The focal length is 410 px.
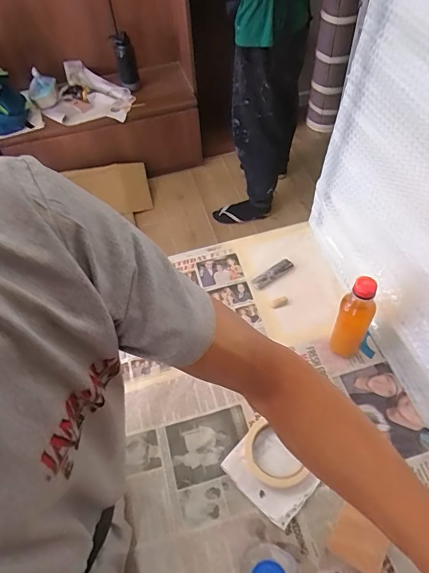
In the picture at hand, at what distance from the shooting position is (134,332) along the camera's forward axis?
11.05 inches

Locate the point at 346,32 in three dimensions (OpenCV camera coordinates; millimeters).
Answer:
(629, -1204, 1932)

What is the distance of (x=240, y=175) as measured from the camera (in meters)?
2.239

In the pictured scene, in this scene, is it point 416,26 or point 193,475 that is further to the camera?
point 193,475

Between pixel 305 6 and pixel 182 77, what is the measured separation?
871mm

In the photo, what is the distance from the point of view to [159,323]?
0.285 meters

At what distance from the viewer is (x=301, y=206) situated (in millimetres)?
2136

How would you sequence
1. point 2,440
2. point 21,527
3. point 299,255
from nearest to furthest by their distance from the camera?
point 2,440 → point 21,527 → point 299,255

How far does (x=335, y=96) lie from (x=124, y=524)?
221.7cm

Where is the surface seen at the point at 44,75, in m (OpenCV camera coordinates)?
(-0.862, -1.071, 2.068)

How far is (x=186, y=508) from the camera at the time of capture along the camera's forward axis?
22.21 inches

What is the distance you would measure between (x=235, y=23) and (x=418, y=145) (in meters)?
1.252

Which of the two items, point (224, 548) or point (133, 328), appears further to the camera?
point (224, 548)

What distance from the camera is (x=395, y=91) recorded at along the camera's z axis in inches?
21.23

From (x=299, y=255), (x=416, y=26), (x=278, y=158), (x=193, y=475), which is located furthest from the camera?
(x=278, y=158)

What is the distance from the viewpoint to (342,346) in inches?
26.40

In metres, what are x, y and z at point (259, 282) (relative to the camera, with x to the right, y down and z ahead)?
(0.087, -0.008, 0.781)

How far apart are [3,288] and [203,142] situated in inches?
86.12

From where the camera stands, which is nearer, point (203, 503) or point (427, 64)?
point (427, 64)

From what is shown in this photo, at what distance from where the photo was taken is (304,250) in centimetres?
83.6

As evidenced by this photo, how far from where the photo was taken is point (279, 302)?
75.2 cm

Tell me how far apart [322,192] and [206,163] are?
5.353 feet

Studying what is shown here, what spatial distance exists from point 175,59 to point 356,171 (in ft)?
5.864
